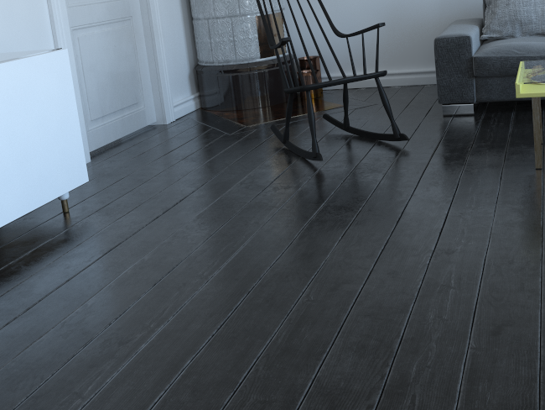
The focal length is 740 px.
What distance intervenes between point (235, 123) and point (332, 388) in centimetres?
326

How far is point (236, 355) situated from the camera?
79.2 inches

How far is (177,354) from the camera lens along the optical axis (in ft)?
6.76

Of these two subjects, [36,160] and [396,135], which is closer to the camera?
[36,160]

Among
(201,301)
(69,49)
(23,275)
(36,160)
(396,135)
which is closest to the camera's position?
(201,301)

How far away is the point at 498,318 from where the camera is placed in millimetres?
2013

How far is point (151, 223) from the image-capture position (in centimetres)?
313

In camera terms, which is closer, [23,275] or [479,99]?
[23,275]

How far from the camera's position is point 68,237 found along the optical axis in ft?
10.1

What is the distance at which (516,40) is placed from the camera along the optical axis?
4.37 meters

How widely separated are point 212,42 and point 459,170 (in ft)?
8.35

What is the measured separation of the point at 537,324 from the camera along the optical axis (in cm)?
196

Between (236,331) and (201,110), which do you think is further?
(201,110)

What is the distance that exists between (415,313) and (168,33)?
3.63m

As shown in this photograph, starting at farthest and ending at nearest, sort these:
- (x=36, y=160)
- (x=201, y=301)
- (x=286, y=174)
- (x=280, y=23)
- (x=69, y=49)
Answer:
(x=280, y=23) → (x=69, y=49) → (x=286, y=174) → (x=36, y=160) → (x=201, y=301)

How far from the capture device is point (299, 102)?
211 inches

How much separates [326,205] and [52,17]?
6.47 ft

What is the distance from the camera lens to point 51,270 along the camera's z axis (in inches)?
109

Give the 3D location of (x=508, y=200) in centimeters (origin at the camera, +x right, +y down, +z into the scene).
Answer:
(92, -2, 287)

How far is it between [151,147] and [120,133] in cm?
37

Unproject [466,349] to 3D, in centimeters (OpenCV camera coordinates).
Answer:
(48, 36, 189)

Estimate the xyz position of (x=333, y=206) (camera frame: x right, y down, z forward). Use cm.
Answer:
(25, 0, 306)

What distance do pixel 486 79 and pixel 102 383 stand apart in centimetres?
305
